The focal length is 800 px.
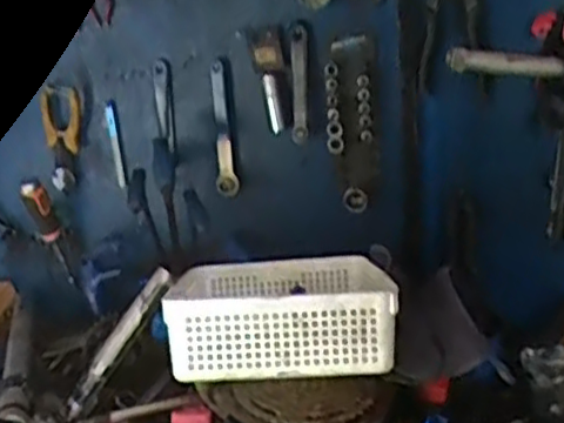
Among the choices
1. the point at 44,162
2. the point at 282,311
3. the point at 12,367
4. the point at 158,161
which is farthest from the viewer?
the point at 44,162

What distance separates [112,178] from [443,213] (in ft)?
1.626

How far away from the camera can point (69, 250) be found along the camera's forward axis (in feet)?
4.121

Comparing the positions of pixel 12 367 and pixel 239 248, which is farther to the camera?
pixel 239 248

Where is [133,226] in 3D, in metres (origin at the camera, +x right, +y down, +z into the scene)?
(-0.218, 0.022, 1.170)

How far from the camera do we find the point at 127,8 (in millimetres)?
1121

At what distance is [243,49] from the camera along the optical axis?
110.3cm

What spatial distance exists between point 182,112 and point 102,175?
0.166 m

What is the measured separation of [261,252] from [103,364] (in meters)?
0.338

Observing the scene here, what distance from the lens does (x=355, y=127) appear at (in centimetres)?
109.2

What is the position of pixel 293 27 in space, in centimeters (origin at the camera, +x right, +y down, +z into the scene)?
(1.5, -24.6, 107.0)

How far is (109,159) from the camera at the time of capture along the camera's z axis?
47.25 inches

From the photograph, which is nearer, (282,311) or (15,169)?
(282,311)

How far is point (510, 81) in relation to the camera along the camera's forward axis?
86.7 cm

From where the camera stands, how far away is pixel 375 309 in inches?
31.62

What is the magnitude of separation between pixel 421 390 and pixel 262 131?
415mm

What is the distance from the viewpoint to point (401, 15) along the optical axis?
3.394 ft

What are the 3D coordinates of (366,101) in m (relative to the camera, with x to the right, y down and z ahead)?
(0.112, -0.146, 1.064)

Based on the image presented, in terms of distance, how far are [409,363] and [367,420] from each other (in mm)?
106

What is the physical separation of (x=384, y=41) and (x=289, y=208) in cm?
27.1

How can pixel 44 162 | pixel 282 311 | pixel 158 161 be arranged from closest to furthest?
1. pixel 282 311
2. pixel 158 161
3. pixel 44 162

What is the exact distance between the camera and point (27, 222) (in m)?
1.250
